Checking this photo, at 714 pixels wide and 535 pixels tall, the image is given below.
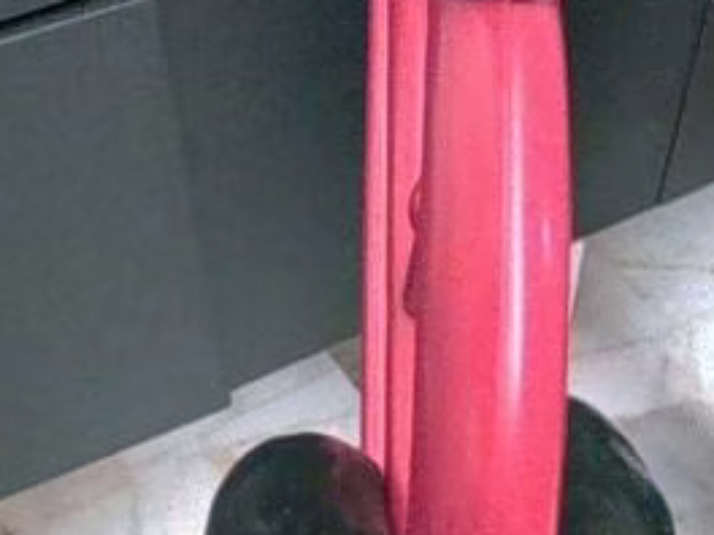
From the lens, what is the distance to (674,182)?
89.9 centimetres

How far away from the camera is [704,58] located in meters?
0.81

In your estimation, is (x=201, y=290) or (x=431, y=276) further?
(x=201, y=290)

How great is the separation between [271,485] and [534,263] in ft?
0.09

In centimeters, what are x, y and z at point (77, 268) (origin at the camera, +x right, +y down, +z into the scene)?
(-15.6, 0.1, 62.3)

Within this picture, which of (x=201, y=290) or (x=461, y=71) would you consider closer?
(x=461, y=71)

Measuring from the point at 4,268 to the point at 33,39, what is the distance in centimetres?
13.6

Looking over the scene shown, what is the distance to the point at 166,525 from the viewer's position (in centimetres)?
97.3

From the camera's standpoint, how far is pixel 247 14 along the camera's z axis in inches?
22.47

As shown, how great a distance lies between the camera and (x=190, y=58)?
1.872ft

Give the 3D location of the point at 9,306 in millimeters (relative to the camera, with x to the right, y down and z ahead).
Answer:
(-193, 22, 617)

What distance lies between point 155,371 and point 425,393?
0.67 m

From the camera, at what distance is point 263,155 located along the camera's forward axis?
0.64 meters

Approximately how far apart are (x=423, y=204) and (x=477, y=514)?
0.74 inches

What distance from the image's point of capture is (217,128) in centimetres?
60.9

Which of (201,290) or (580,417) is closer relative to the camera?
(580,417)

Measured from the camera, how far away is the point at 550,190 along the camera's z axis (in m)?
0.07

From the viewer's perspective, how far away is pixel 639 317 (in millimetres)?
1122

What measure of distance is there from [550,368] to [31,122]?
516 millimetres

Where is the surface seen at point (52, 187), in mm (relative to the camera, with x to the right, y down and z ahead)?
(-155, -40, 577)
